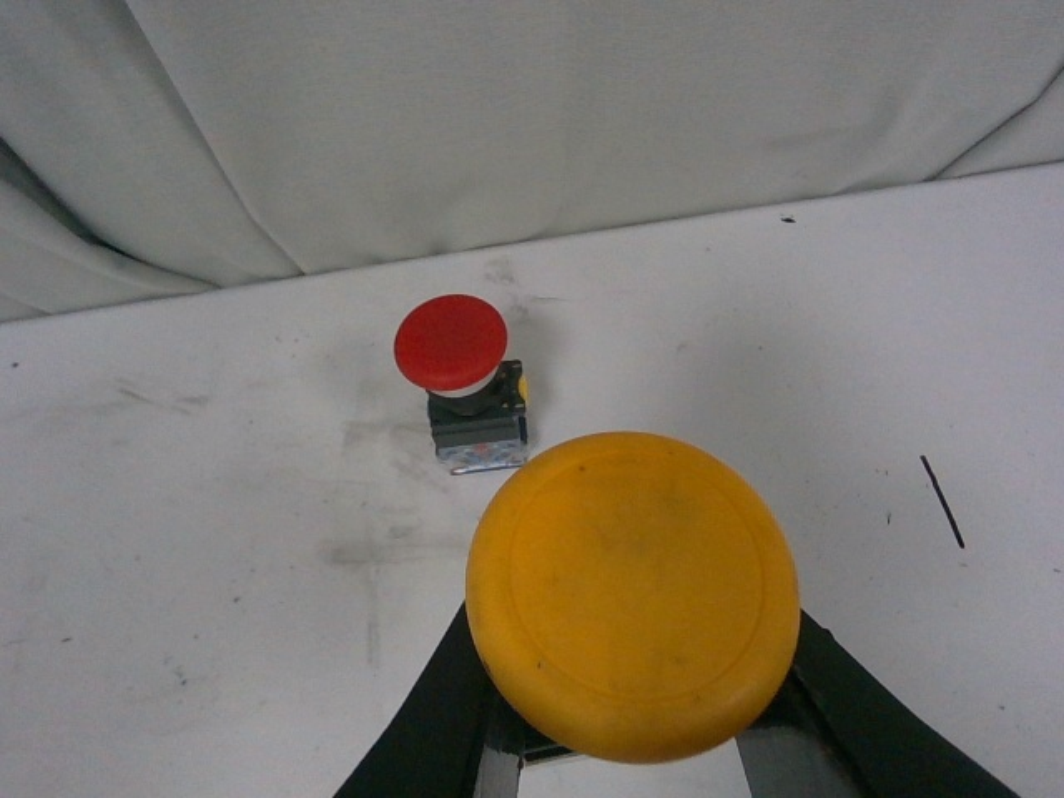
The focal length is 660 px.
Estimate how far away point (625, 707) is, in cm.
6.3
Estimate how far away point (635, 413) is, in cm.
27.7
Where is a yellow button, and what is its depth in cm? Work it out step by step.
Pixel: (634, 586)
Opposite edges: (467, 596), (797, 596)
Apparent span = 797 - 467 = 330 px
Physical span: about 3.5 cm
Depth = focal length * physical span / apparent span = 660 * 3.5 / 330 = 7.0 cm
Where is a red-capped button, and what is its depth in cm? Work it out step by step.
Pixel: (453, 336)
Opposite edges: (394, 342), (506, 342)
Apparent span = 506 - 394 = 112 px
Physical span: about 3.6 cm
Depth = focal length * physical span / apparent span = 660 * 3.6 / 112 = 21.2 cm
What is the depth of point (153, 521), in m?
0.275
